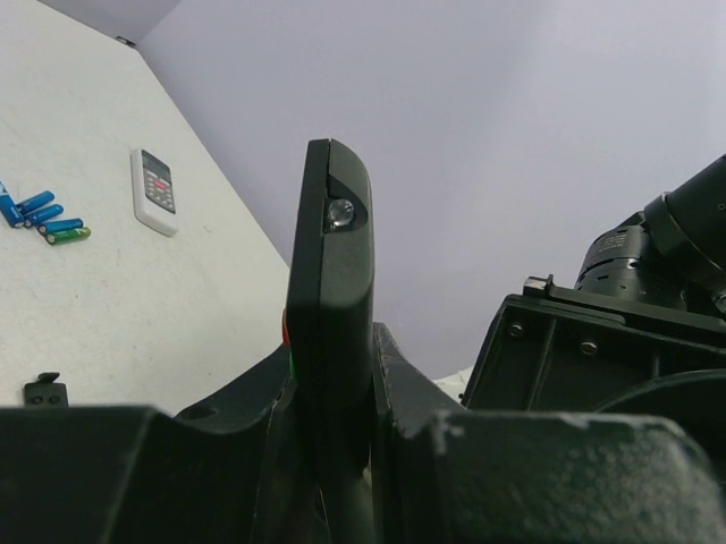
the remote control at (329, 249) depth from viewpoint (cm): 7.8
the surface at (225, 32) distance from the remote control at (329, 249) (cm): 88.4
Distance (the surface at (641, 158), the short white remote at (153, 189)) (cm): 73.9
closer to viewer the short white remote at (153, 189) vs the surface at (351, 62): short white remote at (153, 189)
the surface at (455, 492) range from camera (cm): 3.1
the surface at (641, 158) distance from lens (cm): 72.0
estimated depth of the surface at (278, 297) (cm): 70.9
